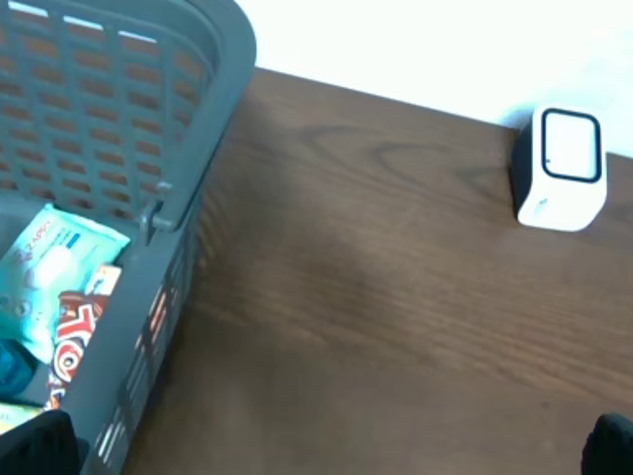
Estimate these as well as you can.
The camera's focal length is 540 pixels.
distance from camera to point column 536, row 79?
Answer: Close to 63.2 cm.
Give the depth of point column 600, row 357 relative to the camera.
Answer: Roughly 53.5 cm.
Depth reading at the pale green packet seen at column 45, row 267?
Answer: 43.9 cm.
